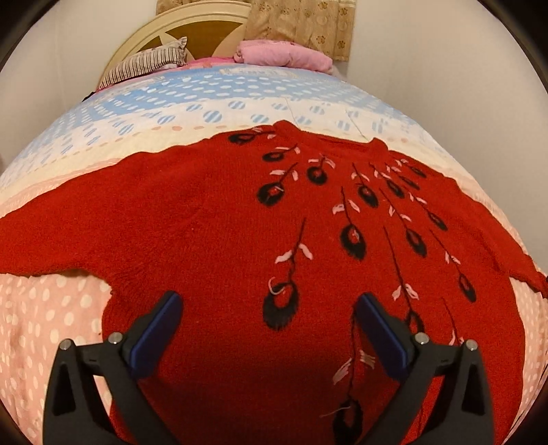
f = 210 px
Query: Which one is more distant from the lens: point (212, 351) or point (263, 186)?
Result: point (263, 186)
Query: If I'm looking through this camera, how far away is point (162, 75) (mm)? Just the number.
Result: 685
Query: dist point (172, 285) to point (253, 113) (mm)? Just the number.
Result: 294
